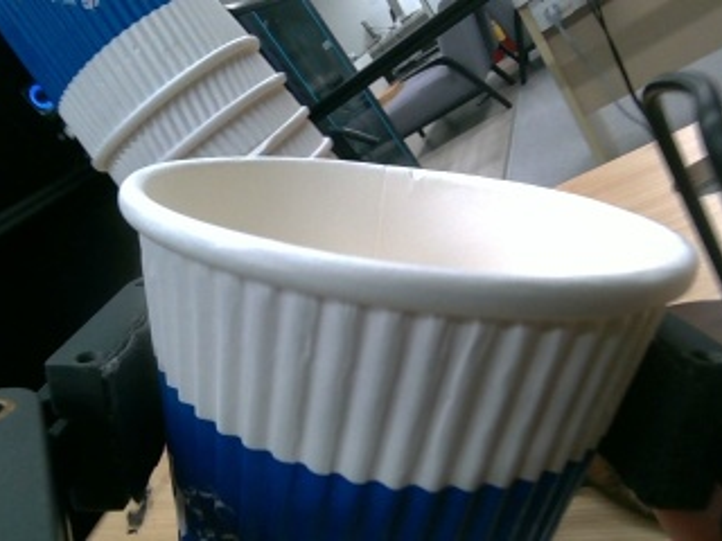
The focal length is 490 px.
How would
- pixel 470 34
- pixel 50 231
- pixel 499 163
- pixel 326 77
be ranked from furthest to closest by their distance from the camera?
pixel 470 34
pixel 499 163
pixel 326 77
pixel 50 231

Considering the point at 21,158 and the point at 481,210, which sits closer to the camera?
the point at 481,210

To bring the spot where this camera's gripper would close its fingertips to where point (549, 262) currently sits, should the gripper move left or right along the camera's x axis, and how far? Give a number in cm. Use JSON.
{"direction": "right", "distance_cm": 3.5}

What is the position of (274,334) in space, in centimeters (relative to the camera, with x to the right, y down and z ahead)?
(-0.9, 0.7, 5.0)

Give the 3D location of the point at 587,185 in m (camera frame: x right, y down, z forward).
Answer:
(0.186, -0.070, 0.415)

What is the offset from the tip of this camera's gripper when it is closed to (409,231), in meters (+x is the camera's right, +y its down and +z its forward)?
(0.011, -0.016, 0.013)

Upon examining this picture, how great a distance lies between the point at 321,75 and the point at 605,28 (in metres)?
0.91

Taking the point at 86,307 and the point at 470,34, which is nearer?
the point at 86,307

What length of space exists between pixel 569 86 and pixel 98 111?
1.43 m

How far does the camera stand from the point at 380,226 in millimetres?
128

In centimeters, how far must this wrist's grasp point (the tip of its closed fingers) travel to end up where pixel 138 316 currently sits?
5.2

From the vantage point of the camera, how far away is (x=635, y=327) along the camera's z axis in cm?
5.7

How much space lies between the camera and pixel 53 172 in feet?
4.01

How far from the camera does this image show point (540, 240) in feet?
0.33

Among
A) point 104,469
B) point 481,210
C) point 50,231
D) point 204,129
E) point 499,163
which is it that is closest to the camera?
point 104,469

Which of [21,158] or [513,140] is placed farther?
[513,140]

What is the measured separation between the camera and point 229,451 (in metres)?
0.06

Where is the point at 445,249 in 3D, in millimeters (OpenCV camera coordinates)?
(20, -5, 121)

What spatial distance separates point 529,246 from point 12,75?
5.091ft

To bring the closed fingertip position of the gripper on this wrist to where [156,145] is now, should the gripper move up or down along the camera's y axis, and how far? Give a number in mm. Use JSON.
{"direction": "up", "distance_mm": 49}

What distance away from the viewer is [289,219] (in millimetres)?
116

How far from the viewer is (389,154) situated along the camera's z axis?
1.93 m

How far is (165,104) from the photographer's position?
0.16 metres

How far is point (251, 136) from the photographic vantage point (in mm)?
164

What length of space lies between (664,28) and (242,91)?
142.2 centimetres

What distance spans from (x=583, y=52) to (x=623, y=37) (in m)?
0.09
